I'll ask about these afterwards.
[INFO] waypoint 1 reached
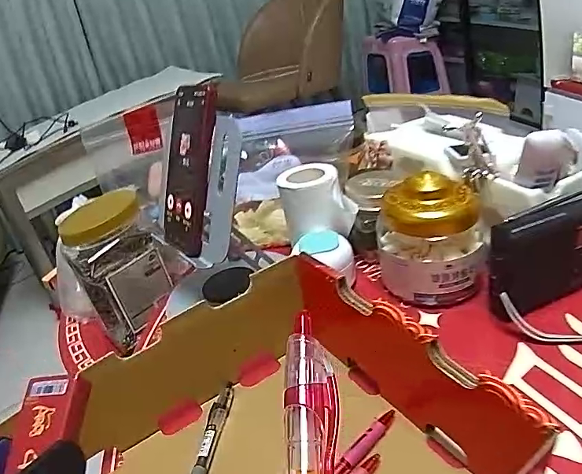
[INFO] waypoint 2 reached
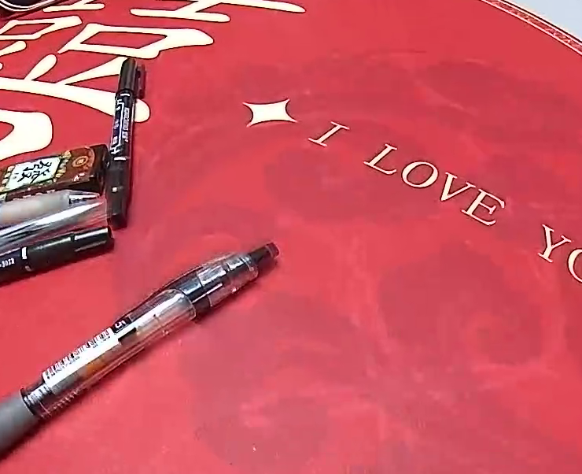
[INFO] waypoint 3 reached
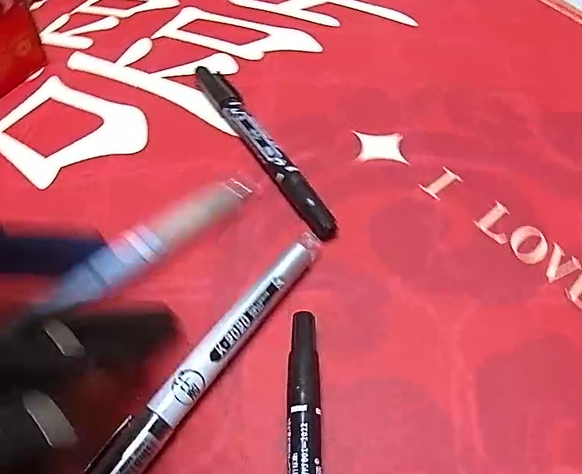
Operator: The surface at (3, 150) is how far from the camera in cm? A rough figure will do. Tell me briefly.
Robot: The surface at (3, 150) sits about 24 cm away.
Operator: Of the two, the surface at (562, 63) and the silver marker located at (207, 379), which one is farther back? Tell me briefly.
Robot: The surface at (562, 63) is the farther one.
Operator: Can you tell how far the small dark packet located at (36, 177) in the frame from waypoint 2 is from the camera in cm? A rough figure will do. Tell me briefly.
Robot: Roughly 18 cm.
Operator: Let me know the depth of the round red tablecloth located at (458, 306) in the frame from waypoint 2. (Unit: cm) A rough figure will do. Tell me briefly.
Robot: That's 14 cm.
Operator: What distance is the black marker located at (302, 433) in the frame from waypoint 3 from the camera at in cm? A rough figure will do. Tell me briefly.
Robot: It's about 12 cm away.
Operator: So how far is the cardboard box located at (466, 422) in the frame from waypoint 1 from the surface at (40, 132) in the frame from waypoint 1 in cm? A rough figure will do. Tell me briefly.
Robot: Looks like 148 cm.
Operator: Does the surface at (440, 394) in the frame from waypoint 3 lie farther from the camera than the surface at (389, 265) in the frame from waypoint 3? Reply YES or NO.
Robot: NO.
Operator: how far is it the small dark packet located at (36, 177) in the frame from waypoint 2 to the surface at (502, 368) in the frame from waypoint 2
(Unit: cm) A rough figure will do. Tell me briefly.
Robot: Looks like 19 cm.
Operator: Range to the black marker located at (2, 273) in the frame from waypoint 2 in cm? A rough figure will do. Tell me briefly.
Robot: Its depth is about 15 cm.
